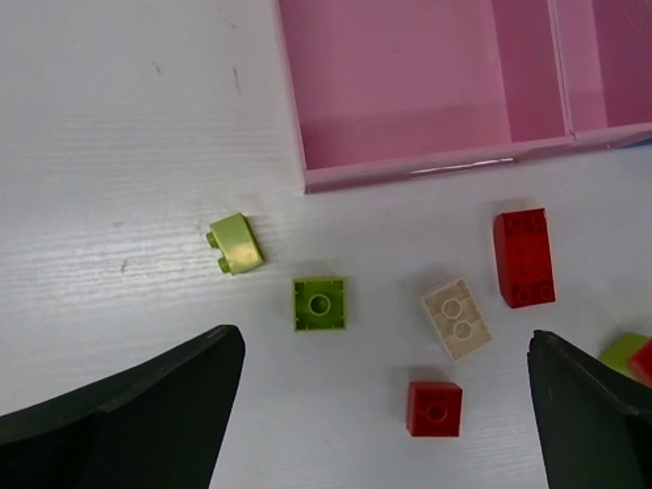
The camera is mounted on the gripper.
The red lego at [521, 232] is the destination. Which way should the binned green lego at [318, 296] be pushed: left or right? Right
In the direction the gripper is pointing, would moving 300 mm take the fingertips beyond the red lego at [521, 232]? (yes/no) Yes
